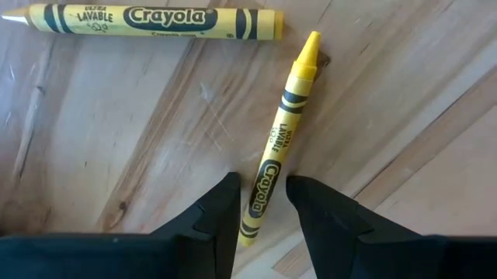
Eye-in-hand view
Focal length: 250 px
Q1. Check the distance from my fingertips to the yellow crayon. (in meters) Number only.
A1. 0.028

